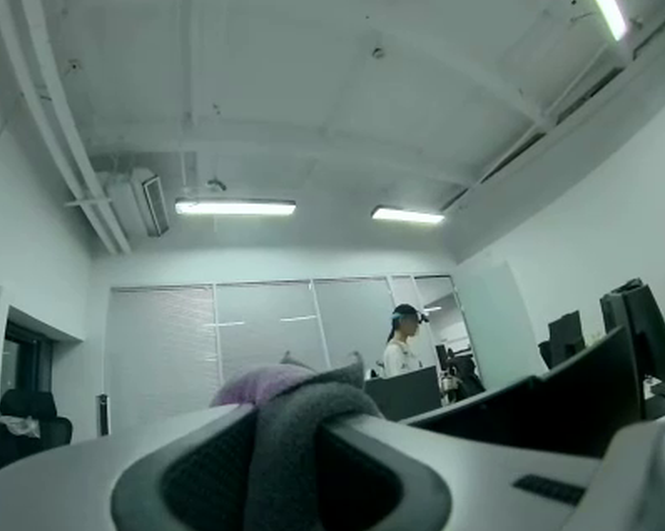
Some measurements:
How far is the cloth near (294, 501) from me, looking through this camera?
It's about 2.8 inches away.
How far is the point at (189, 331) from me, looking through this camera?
It's about 89.1 inches away.
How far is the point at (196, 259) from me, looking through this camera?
It's about 103.3 inches away.
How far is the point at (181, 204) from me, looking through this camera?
It's about 78.2 inches away.
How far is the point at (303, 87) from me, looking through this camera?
It's about 85.6 inches away.
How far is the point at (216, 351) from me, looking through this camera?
It's about 90.6 inches away.
